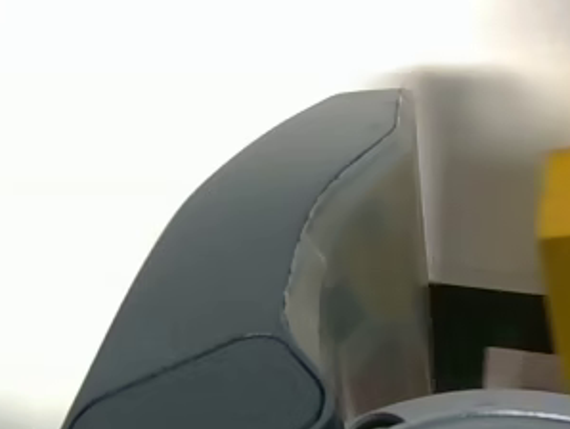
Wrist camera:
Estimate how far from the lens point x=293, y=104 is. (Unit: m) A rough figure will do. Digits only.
0.18

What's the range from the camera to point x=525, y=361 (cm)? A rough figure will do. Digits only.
19

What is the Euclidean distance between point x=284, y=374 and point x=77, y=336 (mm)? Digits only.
184

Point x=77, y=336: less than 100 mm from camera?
No.

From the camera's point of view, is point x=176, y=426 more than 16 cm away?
No.

